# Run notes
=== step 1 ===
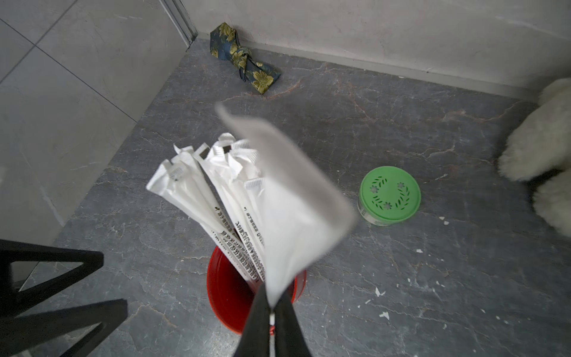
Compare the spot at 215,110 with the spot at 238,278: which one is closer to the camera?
The spot at 238,278.

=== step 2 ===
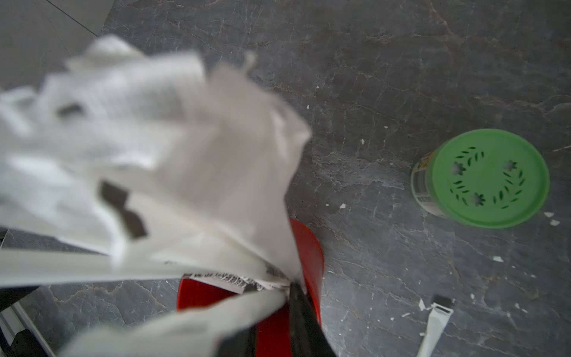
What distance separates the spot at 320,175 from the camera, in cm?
Depth: 22.4 cm.

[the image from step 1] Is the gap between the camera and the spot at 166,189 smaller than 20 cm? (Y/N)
Y

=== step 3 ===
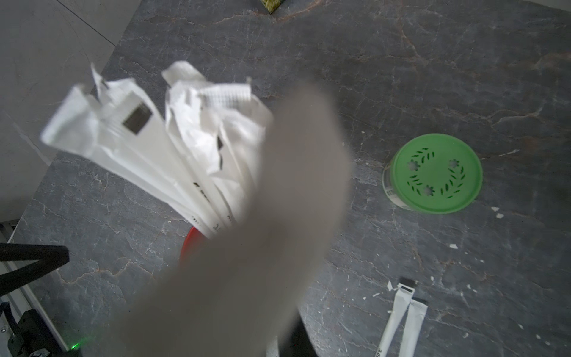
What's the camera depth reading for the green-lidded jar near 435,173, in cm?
17.8 cm or so.

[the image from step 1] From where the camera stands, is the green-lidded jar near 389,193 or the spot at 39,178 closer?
the green-lidded jar near 389,193

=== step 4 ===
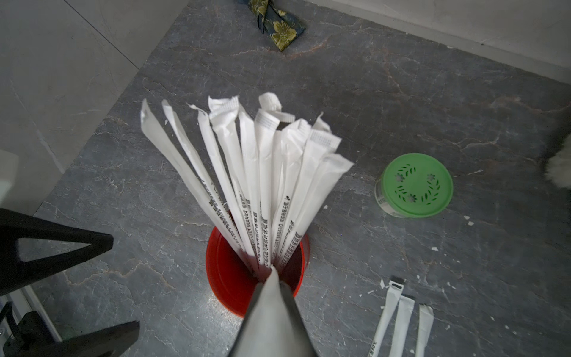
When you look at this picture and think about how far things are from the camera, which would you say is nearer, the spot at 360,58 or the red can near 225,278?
Closer: the red can near 225,278

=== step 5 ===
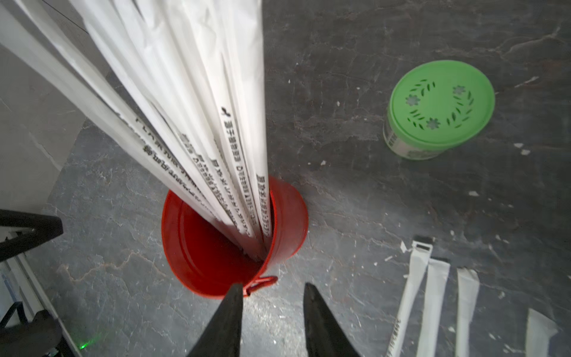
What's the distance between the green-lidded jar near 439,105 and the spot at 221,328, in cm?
20.1 cm

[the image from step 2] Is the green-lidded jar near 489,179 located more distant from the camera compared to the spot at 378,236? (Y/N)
N

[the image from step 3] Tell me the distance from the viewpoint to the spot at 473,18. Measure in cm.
22.7 cm from the camera.

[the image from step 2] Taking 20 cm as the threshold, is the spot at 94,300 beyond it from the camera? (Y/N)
Y

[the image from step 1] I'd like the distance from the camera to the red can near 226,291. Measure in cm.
I'd say 22.6 cm.

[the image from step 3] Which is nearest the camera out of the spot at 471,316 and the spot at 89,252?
The spot at 471,316 sits closer.

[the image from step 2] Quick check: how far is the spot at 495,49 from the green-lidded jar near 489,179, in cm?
Estimated: 13.7 cm.

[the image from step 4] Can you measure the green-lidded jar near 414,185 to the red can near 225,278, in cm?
Just about 22.2 cm.

